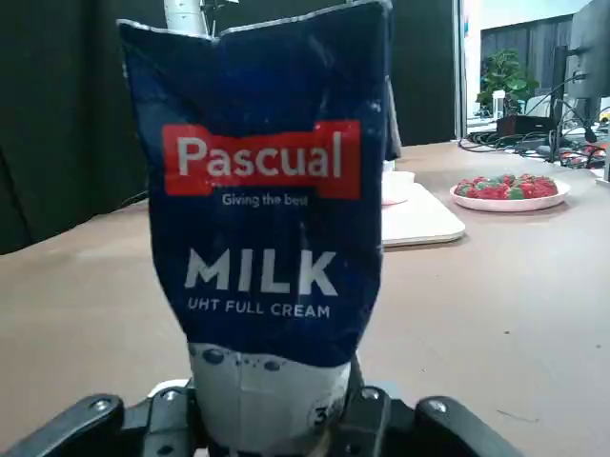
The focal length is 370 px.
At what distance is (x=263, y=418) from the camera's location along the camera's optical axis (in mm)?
94

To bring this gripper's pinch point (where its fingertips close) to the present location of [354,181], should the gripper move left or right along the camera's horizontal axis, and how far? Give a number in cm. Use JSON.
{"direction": "right", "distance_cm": 1.9}

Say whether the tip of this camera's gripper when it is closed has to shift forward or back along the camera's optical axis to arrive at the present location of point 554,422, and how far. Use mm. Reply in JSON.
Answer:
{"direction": "forward", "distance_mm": 46}

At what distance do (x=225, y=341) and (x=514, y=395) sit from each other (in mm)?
211

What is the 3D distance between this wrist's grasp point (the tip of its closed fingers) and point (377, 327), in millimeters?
174

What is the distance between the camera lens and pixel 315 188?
8.3cm

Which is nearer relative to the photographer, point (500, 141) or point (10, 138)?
point (10, 138)

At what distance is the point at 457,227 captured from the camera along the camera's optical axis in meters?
0.50

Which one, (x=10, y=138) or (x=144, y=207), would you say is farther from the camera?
(x=144, y=207)

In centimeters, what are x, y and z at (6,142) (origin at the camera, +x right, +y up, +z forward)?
(-63.3, 18.5, 77.3)

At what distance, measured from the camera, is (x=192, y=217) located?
8.6 centimetres

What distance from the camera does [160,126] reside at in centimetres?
8.2

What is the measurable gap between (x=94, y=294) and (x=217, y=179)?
0.46 meters

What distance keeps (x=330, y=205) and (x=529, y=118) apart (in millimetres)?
1445

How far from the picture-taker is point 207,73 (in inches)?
3.11

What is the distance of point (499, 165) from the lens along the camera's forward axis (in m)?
0.98

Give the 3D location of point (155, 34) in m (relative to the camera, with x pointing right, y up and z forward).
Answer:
(-0.032, 0.042, 0.078)

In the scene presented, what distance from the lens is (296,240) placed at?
0.09 meters

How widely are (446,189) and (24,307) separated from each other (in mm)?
741

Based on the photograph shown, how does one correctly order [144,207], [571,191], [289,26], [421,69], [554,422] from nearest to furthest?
1. [289,26]
2. [554,422]
3. [571,191]
4. [144,207]
5. [421,69]

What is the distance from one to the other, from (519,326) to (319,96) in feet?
0.94

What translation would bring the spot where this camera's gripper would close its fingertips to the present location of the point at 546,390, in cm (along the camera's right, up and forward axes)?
(15.5, -4.4, 6.8)

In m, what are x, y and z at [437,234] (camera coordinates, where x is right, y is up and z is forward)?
(0.171, -0.006, 0.482)

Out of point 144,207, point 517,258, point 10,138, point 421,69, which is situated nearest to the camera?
point 517,258

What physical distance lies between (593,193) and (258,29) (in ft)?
2.39

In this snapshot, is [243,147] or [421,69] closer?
[243,147]

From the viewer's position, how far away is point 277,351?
0.09 metres
